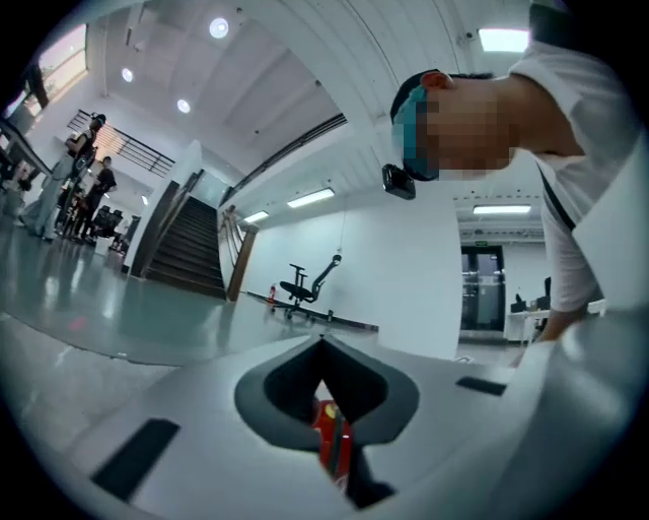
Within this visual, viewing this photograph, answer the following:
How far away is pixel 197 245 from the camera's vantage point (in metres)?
2.486

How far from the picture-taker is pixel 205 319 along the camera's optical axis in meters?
0.874

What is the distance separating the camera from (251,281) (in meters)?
4.128

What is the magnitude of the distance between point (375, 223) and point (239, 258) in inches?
89.62

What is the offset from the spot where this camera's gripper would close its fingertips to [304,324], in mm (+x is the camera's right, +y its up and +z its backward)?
(-219, -701, -1588)

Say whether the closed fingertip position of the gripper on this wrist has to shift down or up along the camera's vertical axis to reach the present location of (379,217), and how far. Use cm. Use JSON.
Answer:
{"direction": "up", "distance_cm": 77.6}

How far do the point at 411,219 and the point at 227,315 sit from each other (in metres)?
2.674

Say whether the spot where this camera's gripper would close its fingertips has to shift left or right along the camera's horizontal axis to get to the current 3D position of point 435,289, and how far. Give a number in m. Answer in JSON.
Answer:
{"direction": "right", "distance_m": 1.448}

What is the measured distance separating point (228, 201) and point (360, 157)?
160.59 inches

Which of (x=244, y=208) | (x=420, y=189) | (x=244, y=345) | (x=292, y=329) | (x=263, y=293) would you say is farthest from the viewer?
(x=244, y=208)

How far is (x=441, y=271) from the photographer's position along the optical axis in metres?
1.712

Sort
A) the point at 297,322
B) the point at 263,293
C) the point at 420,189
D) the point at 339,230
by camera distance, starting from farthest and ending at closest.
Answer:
the point at 263,293 > the point at 339,230 > the point at 420,189 > the point at 297,322

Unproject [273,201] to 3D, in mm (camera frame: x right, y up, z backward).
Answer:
(-1307, 1541, -3786)

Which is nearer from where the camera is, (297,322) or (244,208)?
(297,322)

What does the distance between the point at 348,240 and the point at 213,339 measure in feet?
8.039

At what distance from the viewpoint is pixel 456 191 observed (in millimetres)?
2170

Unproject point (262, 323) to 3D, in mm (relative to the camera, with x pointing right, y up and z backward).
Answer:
(-550, -577, -1274)

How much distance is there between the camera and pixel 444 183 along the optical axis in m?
1.953

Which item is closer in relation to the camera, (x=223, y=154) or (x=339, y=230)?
(x=339, y=230)

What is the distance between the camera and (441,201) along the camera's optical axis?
1.930 meters

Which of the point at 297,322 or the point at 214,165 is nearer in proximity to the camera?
the point at 297,322

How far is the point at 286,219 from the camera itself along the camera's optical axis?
4.077m

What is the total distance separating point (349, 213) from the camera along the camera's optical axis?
2891mm

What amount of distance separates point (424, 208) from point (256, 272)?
4223mm

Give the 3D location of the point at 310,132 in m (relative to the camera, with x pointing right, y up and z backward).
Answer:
(-0.255, 2.717, -2.699)

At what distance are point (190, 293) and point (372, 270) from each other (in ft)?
8.456

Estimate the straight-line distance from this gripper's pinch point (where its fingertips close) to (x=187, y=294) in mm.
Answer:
2120
